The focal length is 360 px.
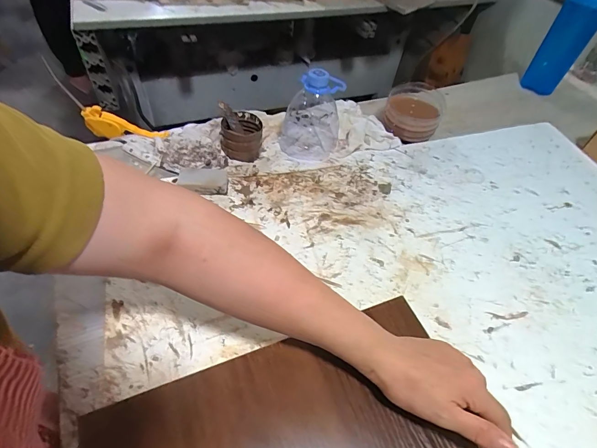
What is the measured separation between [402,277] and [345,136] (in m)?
0.30

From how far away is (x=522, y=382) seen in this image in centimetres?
39.6

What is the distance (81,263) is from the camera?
23.3 centimetres

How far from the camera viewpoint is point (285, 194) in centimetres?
55.0

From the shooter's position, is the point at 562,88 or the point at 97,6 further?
the point at 97,6

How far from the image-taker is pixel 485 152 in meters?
0.64

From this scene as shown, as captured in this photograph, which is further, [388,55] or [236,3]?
[388,55]

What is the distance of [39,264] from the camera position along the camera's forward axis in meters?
0.21

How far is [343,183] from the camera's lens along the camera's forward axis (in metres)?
0.58

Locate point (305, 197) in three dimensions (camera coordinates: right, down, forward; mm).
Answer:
(11, -41, 549)

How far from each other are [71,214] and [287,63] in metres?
1.69

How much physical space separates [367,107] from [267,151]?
25.3cm

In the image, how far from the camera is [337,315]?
0.986 feet

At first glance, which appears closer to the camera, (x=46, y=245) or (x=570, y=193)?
(x=46, y=245)

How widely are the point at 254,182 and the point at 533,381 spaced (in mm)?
441

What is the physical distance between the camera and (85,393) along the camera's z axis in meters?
0.35

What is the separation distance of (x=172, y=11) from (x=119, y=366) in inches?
42.06

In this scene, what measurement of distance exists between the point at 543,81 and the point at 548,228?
1.483 feet

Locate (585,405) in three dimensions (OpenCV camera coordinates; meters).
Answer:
(0.313, 0.197, 0.388)

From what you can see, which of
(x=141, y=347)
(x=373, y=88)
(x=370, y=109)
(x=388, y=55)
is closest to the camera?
(x=141, y=347)

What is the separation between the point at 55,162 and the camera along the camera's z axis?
20.7 cm

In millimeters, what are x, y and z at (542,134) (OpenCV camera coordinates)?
(466, -171, 680)

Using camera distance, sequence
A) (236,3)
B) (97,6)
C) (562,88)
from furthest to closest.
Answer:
(236,3), (97,6), (562,88)
